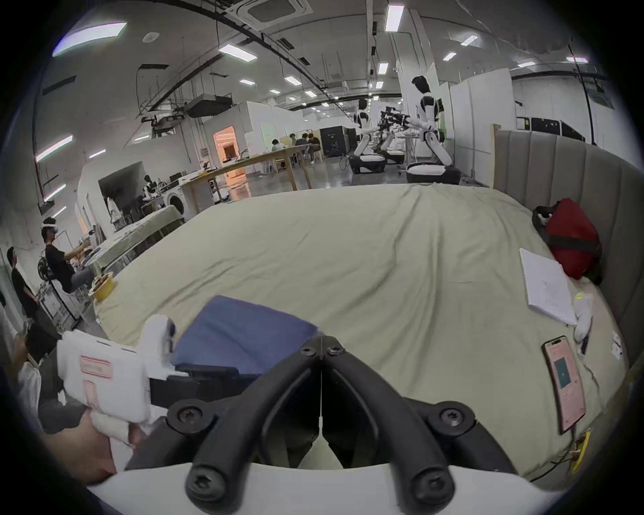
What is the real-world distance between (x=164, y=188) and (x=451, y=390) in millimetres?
3563

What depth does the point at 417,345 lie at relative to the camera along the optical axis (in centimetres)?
22.8

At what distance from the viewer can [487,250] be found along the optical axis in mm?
353

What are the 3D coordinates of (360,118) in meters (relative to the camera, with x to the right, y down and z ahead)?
(0.711, -2.612, 2.916)

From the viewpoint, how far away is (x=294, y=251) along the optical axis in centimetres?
50.0

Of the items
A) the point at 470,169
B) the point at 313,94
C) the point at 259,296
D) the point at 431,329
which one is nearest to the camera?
the point at 431,329

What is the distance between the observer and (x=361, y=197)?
2.671ft

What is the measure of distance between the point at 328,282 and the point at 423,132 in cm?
251.8

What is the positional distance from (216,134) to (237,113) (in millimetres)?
1356

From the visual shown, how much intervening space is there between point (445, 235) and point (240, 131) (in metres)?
7.911

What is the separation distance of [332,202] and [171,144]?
8400mm

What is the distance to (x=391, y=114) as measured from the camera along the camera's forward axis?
1.707 m

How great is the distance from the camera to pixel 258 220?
800 mm

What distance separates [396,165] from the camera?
13.012 feet

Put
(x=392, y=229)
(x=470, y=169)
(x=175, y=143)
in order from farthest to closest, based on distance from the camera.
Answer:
1. (x=175, y=143)
2. (x=470, y=169)
3. (x=392, y=229)

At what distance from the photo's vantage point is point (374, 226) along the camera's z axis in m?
0.551

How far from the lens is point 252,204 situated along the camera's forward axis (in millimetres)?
1096

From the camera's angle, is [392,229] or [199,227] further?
[199,227]

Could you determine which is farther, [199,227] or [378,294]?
[199,227]

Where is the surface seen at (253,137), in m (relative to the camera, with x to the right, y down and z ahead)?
(-0.803, -1.399, 1.837)

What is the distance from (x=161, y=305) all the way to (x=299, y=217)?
560 millimetres

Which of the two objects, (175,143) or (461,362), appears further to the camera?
(175,143)

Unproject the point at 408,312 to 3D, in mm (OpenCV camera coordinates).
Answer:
(140, 88, 279)
